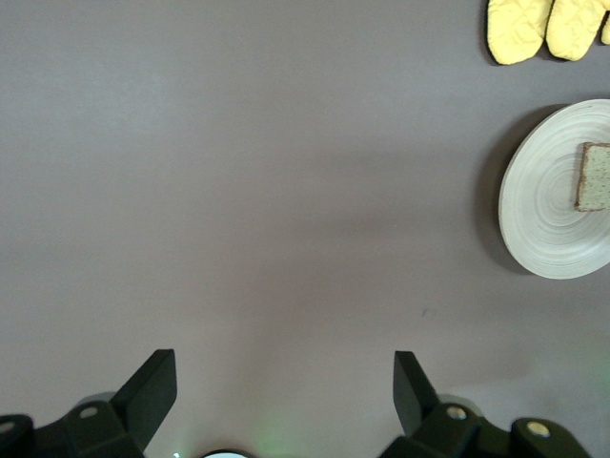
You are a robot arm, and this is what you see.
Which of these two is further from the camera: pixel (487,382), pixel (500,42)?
I think pixel (487,382).
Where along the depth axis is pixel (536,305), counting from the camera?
Close to 27.8 in.
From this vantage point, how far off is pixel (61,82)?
It's roughly 18.8 in from the lens.
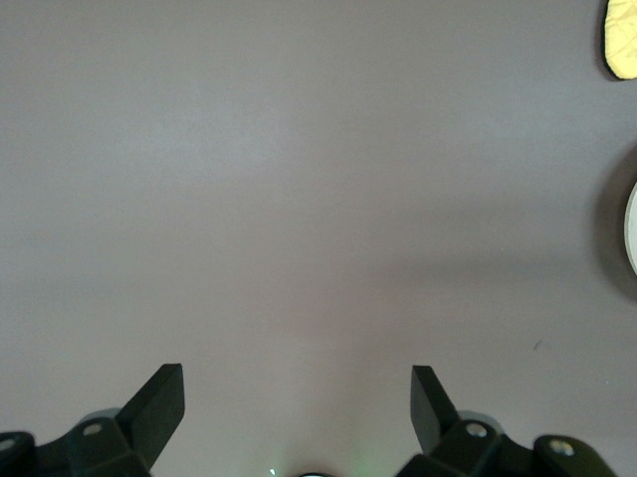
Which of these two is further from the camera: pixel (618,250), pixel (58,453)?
I think pixel (618,250).
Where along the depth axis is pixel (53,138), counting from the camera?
Close to 24.0 in.
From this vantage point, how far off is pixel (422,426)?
It's roughly 5.1 in from the lens.
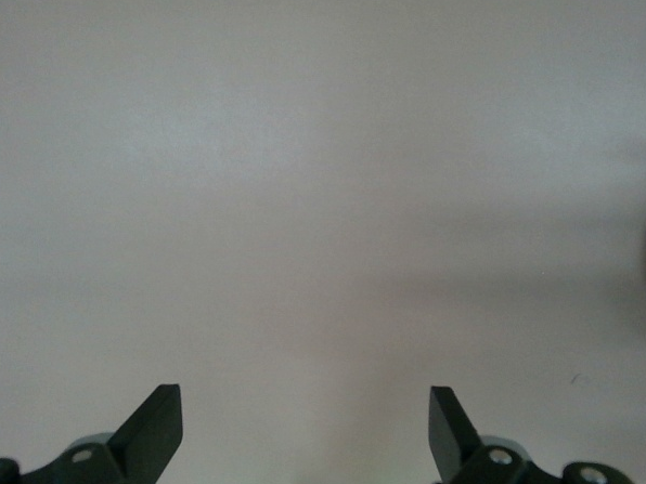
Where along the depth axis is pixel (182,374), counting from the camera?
Close to 26.3 in.
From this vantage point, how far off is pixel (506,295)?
It's roughly 24.1 in from the lens.
